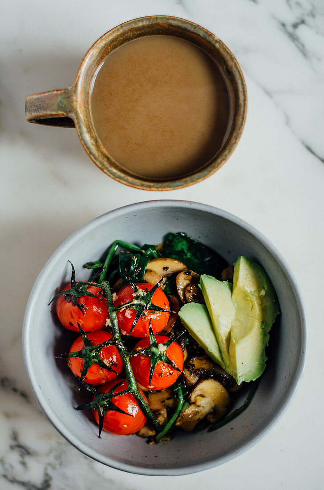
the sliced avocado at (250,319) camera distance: 327 millimeters.
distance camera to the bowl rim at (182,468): 314 millimeters.
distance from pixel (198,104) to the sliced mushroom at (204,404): 182 millimeters.
